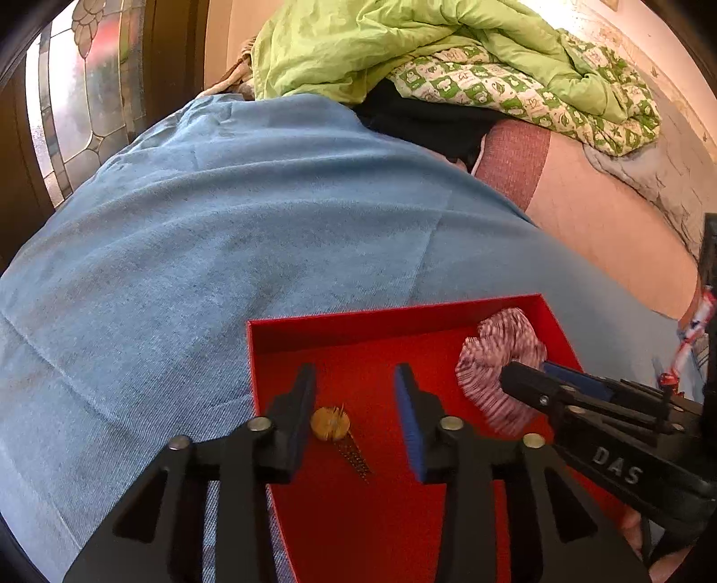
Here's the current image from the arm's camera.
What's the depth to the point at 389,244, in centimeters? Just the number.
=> 24.7
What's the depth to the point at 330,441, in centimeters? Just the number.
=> 13.3
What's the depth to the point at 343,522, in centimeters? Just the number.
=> 10.7
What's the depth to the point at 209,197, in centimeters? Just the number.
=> 21.9
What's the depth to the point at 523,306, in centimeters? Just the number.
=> 20.5
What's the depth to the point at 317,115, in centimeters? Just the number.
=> 35.4
